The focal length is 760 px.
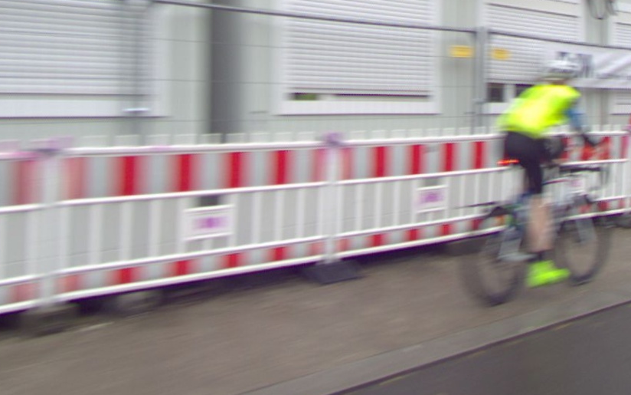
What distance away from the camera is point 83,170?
15.3ft

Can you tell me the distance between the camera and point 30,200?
452 centimetres

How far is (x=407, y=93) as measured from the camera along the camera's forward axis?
6796mm

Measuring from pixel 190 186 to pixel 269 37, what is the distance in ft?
4.40

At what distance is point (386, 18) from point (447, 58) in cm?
82

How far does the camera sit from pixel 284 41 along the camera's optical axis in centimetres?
585

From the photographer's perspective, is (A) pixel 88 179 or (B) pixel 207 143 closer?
(A) pixel 88 179

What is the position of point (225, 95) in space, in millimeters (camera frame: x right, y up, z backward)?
(-711, 772, -5962)

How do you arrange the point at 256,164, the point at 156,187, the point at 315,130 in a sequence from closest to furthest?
the point at 156,187 → the point at 256,164 → the point at 315,130

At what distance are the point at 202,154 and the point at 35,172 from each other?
1.10 metres

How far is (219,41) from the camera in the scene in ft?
19.6

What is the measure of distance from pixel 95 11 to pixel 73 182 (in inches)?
43.7

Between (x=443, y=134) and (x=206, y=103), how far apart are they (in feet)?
7.37

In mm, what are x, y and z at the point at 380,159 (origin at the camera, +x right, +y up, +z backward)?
(533, 302, -6176)

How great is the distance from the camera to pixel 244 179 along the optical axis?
5.42m

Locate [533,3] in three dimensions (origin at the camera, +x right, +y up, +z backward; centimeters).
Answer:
(230, 195, -777)

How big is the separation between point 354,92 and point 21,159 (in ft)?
9.51

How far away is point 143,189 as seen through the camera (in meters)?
4.96

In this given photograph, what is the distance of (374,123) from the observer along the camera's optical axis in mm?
6497

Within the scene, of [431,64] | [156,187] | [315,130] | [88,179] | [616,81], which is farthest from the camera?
[616,81]

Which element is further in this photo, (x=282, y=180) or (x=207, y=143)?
(x=207, y=143)

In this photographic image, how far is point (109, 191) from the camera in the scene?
481 cm

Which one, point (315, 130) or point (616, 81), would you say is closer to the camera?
point (315, 130)
